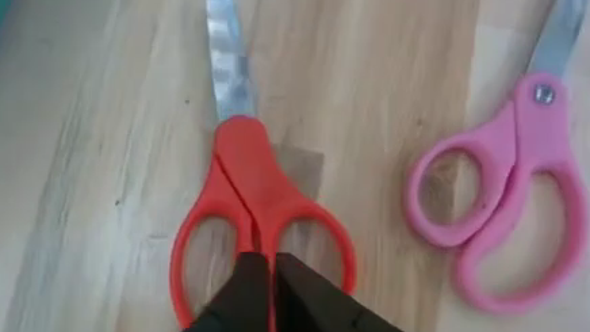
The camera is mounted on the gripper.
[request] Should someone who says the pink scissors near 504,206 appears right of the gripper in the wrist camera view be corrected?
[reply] No
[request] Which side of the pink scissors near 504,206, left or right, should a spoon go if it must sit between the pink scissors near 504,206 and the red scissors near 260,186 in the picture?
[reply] Left
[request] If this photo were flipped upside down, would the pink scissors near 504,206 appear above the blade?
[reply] Yes
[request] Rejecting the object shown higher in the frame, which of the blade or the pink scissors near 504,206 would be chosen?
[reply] The pink scissors
